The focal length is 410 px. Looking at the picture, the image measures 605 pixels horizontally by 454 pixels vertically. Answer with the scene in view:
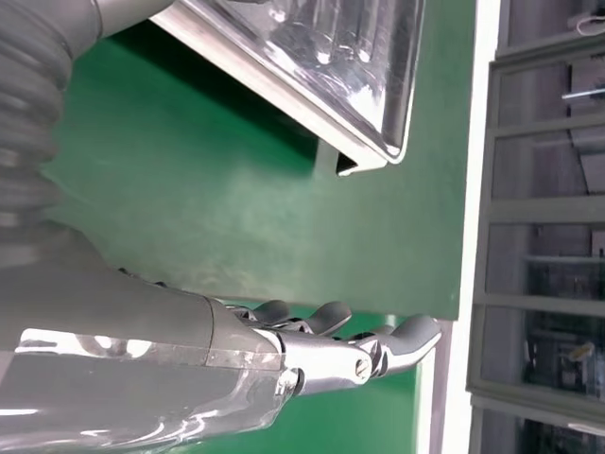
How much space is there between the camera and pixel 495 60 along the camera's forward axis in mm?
2530

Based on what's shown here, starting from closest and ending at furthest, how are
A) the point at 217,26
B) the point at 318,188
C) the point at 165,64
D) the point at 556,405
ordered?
the point at 217,26 < the point at 165,64 < the point at 318,188 < the point at 556,405

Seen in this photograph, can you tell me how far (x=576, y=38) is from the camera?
86.13 inches

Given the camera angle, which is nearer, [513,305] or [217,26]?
[217,26]

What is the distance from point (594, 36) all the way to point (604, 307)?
4.874 ft

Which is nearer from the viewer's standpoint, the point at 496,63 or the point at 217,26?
the point at 217,26

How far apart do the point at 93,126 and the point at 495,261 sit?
253.3 centimetres

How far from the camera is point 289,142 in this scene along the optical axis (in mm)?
359

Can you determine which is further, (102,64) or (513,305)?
(513,305)

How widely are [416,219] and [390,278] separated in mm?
98

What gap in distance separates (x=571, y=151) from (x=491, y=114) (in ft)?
1.709

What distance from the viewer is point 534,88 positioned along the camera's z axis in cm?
245.2

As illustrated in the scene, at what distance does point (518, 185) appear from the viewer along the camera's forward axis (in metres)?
2.401

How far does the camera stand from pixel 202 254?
0.291m

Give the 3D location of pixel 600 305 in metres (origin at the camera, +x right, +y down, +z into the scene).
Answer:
(1.559, 0.413, 2.005)

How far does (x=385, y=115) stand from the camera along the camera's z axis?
1.039 feet

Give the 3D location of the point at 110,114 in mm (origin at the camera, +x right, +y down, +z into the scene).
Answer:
(-112, -65, 246)

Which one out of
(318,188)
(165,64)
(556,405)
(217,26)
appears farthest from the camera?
(556,405)

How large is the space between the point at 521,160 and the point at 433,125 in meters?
2.197

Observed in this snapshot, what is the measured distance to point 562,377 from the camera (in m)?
2.110

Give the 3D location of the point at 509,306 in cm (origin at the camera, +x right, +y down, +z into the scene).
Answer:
(122.0, 47.3, 231.5)

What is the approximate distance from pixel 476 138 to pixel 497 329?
1148 millimetres

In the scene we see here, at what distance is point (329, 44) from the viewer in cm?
27.3
